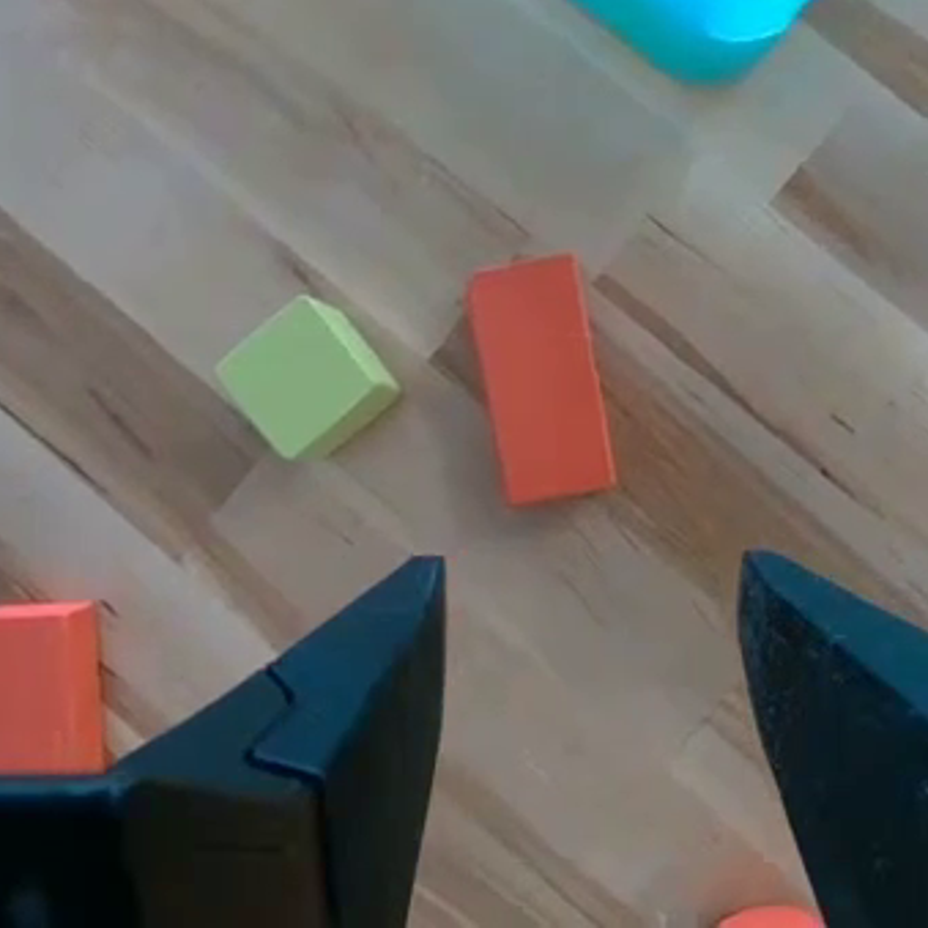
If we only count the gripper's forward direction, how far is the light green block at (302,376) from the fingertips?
About 4.4 inches
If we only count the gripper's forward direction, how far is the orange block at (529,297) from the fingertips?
About 5.1 inches
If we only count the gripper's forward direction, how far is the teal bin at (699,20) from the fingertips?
About 4.3 inches
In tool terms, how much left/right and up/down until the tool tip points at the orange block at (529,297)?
0.3 inches to the left / 0.4 inches up
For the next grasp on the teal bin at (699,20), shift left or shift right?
Right
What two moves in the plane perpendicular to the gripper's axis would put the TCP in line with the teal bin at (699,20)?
1.1 inches to the right / 2.9 inches up
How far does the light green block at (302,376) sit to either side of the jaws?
2.5 inches to the left
